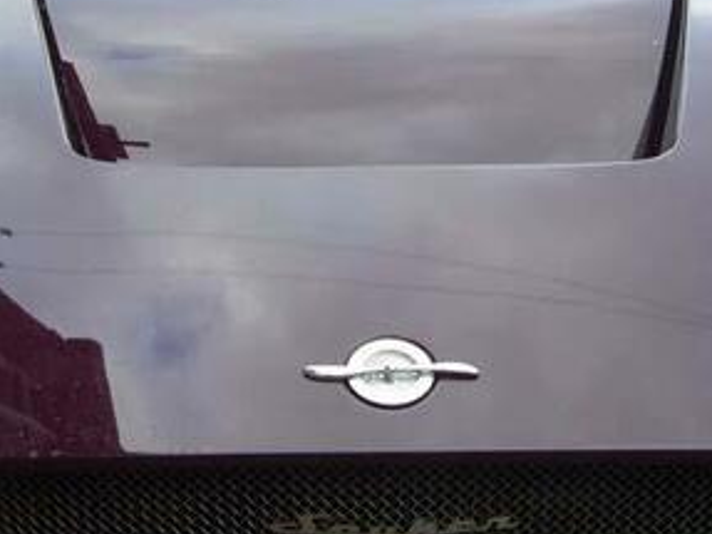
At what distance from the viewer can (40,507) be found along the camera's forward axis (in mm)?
1411

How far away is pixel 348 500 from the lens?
4.60ft

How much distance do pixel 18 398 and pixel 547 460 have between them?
522mm

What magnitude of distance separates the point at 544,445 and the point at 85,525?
18.5 inches

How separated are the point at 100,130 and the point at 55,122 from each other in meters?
0.05

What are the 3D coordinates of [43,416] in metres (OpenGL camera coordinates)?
(-0.31, -0.15, -1.36)

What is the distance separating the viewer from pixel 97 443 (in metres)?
1.35

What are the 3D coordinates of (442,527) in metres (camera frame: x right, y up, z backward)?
(0.09, -0.26, -1.41)

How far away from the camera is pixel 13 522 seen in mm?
1411

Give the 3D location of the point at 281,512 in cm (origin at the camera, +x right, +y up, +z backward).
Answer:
(-7, -25, -140)

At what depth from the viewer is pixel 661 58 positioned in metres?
1.75

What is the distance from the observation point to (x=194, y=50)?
1759 mm

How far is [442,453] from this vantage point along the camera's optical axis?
134cm

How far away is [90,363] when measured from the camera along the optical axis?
4.53 ft

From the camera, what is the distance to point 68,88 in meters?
1.67
